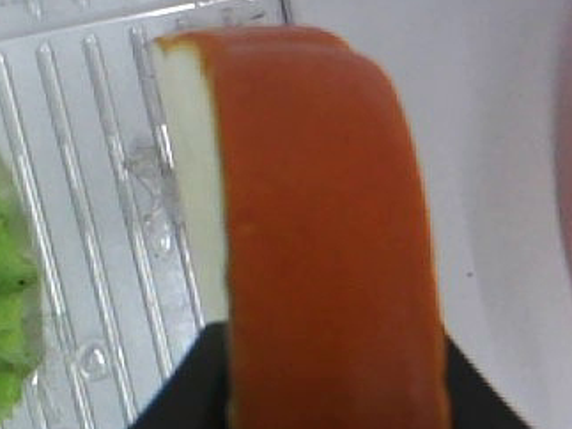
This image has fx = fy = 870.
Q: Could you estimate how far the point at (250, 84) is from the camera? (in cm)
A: 8.7
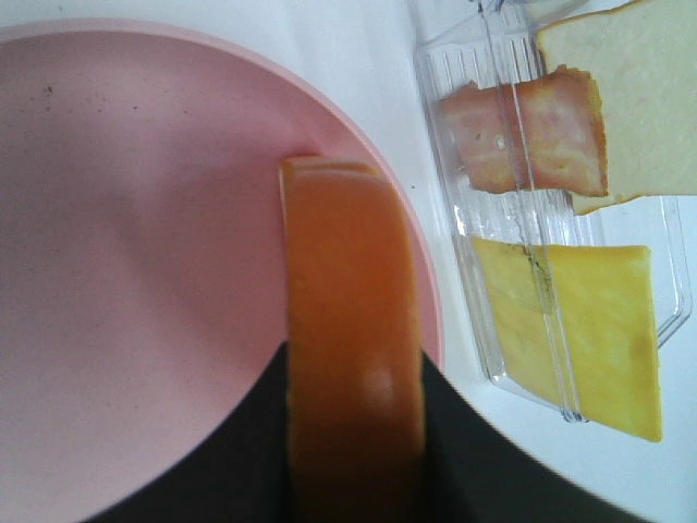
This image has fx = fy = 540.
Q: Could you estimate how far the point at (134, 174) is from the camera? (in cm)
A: 16.4
